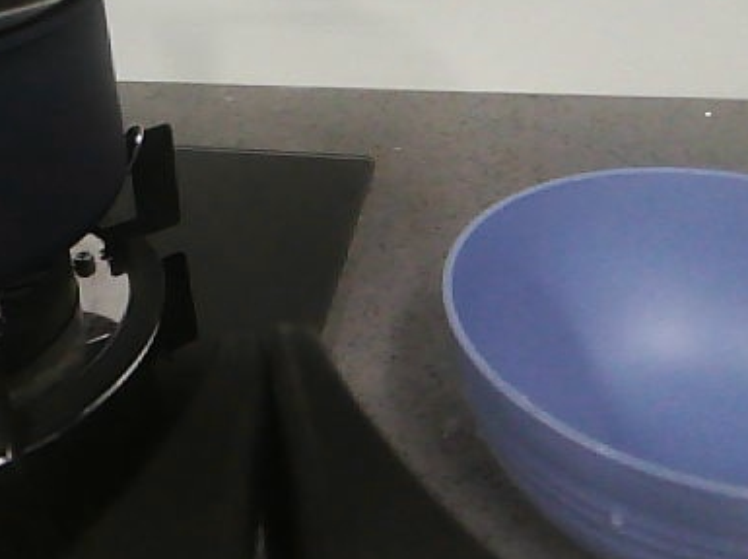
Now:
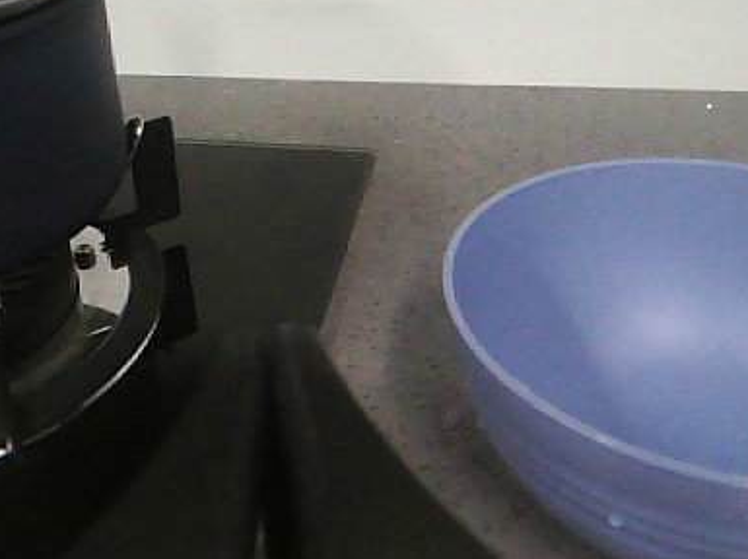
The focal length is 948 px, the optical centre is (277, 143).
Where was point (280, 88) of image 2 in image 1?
[280, 95]
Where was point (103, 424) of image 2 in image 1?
[103, 433]
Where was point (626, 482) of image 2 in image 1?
[627, 493]
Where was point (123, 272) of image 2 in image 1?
[123, 280]
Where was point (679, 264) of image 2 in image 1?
[679, 273]
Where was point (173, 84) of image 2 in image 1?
[173, 91]
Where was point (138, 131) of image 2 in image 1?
[138, 138]
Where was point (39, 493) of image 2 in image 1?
[39, 503]
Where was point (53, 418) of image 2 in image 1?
[53, 427]
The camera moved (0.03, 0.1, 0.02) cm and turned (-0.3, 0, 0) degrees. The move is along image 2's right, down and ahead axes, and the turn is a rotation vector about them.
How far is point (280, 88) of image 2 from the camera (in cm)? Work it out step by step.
Match in image 1: (280, 95)
Lens distortion: small
With the camera's turn undone = (280, 95) rotated by (0.3, 0, 0) degrees = (280, 90)
Disparity in y = 90 − 88 = 2 px, too small to triangulate
Depth ≈ 59.8 cm
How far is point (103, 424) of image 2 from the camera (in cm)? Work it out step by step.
Match in image 1: (103, 433)
Lens distortion: small
With the camera's turn undone = (103, 433) rotated by (0.3, 0, 0) degrees = (103, 428)
Disparity in y = 428 − 424 = 4 px, too small to triangulate
Depth ≈ 33.0 cm
